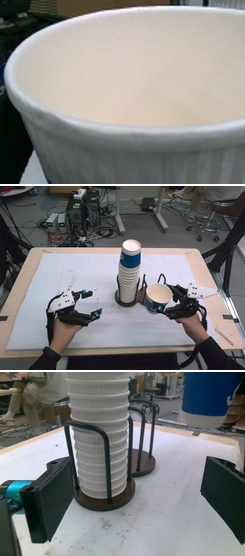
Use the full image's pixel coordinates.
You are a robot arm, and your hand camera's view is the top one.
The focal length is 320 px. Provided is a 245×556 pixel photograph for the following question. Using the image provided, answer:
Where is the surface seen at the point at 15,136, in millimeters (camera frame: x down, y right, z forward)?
(12, -29, 87)

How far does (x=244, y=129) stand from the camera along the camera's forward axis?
5.1 cm

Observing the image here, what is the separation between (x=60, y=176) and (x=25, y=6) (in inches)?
11.78

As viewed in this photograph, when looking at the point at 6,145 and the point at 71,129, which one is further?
the point at 6,145

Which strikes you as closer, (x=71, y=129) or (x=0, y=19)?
(x=71, y=129)

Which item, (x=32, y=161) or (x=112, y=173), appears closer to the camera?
(x=112, y=173)

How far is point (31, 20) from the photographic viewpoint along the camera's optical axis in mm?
334

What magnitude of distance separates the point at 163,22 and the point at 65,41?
0.116ft

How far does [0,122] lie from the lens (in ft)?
0.263

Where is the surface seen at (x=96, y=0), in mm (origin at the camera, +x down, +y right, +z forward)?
(-563, -160, 1943)

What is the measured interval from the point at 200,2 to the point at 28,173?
78.67 inches

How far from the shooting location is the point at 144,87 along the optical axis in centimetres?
11.6

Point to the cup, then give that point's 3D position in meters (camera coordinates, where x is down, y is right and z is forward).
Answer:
(170, 134), at (0.007, 0.008, 0.050)

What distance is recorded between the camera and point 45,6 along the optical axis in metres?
2.376

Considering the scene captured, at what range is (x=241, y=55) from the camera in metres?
0.100

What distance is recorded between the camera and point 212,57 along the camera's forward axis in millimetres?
106

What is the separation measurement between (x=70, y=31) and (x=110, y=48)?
0.015 meters

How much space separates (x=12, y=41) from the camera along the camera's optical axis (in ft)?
1.034
